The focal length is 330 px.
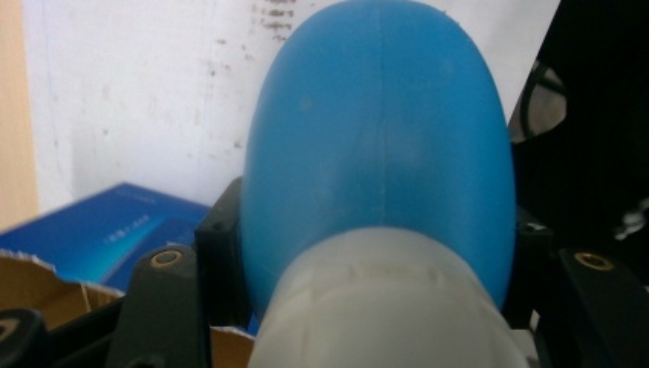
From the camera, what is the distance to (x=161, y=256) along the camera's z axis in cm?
7.4

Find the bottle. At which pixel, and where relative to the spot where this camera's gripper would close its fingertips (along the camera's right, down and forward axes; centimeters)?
(383, 144), offset (0.2, -1.6, -4.5)

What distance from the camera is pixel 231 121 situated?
0.349 meters

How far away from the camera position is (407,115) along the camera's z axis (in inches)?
2.74

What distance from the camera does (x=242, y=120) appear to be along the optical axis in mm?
347

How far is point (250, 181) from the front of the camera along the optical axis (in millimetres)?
78

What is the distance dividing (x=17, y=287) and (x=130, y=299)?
13.54 inches

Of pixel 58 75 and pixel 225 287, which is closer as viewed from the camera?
pixel 225 287

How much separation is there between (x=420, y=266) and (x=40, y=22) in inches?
18.00

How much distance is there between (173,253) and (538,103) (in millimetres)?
1019

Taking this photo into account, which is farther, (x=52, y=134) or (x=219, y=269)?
(x=52, y=134)

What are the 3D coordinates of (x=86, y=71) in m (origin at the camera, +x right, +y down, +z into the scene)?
(-0.254, -0.120, 0.351)

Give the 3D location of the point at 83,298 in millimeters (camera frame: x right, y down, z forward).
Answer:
(-247, 116, 337)

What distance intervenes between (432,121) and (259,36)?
29.2 centimetres

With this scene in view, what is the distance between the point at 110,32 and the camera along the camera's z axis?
0.334 metres

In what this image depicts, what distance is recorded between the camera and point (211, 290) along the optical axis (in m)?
0.081

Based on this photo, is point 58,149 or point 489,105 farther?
point 58,149

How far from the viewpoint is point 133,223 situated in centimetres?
31.7
